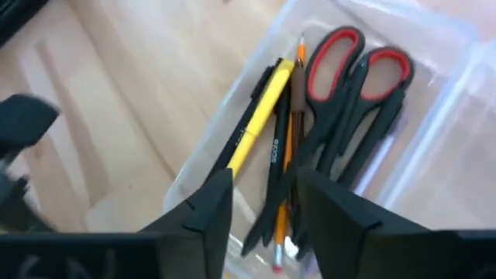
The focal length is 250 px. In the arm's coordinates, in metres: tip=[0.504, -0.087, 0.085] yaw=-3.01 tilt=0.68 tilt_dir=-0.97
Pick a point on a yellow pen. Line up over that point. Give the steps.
Yellow pen: pixel (276, 84)
Spot straight below the gripper: (302, 190)
Offset right in the picture ≈ -0.013 m
Offset up in the picture ≈ 0.078 m
Picture right, in the arm's axes = (cos(yaw), sin(yaw)) = (cos(-3.01), sin(-3.01)) = (-0.991, -0.131)
Picture up, in the arm's axes = (-sin(yaw), cos(yaw)) = (0.131, -0.991)
Move = offset right × picture right + offset up × picture up = -0.013 × (-0.991, -0.131) + 0.078 × (0.131, -0.991) = (0.023, -0.076) m
Goal = tip + move = (0.504, -0.087) + (0.023, -0.076) = (0.527, -0.163) m
Distance to move = √(0.023² + (-0.076)²) = 0.079 m
Lined up already (within 0.02 m)? 0.079 ≥ 0.02, so no
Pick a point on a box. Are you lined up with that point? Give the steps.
Box: pixel (436, 39)
Spot straight below the gripper: (302, 190)
Offset right in the picture ≈ 0.105 m
Offset up in the picture ≈ 0.111 m
Picture right, in the arm's axes = (cos(yaw), sin(yaw)) = (cos(-3.01), sin(-3.01)) = (-0.991, -0.131)
Picture up, in the arm's axes = (-sin(yaw), cos(yaw)) = (0.131, -0.991)
Move = offset right × picture right + offset up × picture up = 0.105 × (-0.991, -0.131) + 0.111 × (0.131, -0.991) = (-0.090, -0.124) m
Goal = tip + move = (0.504, -0.087) + (-0.090, -0.124) = (0.414, -0.211) m
Distance to move = √((-0.090)² + (-0.124)²) = 0.153 m
Lined up (within 0.02 m)? 0.153 ≥ 0.02, so no
